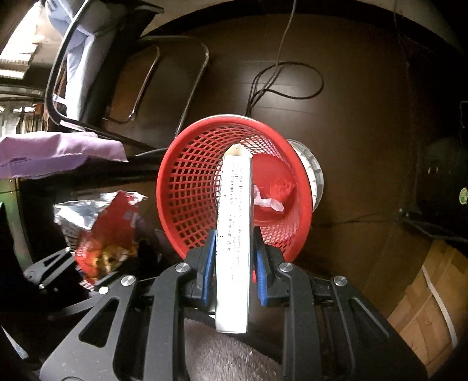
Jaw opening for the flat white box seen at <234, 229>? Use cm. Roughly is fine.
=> 2 centimetres.
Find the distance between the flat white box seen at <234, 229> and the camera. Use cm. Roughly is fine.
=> 9 centimetres.
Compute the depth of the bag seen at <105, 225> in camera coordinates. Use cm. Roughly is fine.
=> 11 centimetres.
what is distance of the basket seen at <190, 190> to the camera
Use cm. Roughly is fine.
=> 30 centimetres.
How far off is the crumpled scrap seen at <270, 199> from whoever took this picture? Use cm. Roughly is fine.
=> 31 centimetres.
